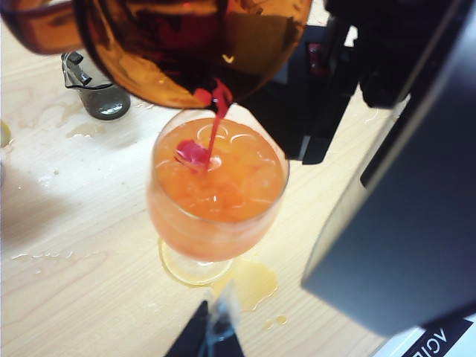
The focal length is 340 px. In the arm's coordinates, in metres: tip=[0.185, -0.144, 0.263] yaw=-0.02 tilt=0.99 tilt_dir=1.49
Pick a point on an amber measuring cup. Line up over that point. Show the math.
Amber measuring cup: pixel (186, 44)
Where the gripper would land: (203, 342)
Gap right in the picture ~ -0.013 m
Gap up in the picture ~ 0.074 m
Picture right, in the arm's axes = (cos(yaw), sin(yaw)) = (cos(-0.02), sin(-0.02)) = (1.000, -0.020)
Picture up, in the arm's axes = (-sin(yaw), cos(yaw)) = (0.020, 1.000)
Move = gap right * picture right + gap up * picture up = -0.013 * (1.000, -0.020) + 0.074 * (0.020, 1.000) = (-0.012, 0.074) m
New position = tip + move = (0.185, -0.144) + (-0.012, 0.074) = (0.173, -0.070) m
Distance to move = sqrt((-0.012)**2 + 0.074**2) = 0.075 m
Lined up to begin with (within 0.02 m)? 0.075 >= 0.02, so no
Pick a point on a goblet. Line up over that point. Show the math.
Goblet: pixel (216, 193)
Where the gripper would land: (203, 342)
Gap right in the picture ~ -0.001 m
Gap up in the picture ~ 0.058 m
Picture right, in the arm's axes = (cos(yaw), sin(yaw)) = (cos(-0.02), sin(-0.02)) = (1.000, -0.020)
Picture up, in the arm's axes = (-sin(yaw), cos(yaw)) = (0.020, 1.000)
Move = gap right * picture right + gap up * picture up = -0.001 * (1.000, -0.020) + 0.058 * (0.020, 1.000) = (0.000, 0.058) m
New position = tip + move = (0.185, -0.144) + (0.000, 0.058) = (0.185, -0.086) m
Distance to move = sqrt(0.000**2 + 0.058**2) = 0.058 m
Lined up to begin with (within 0.02 m)? 0.058 >= 0.02, so no
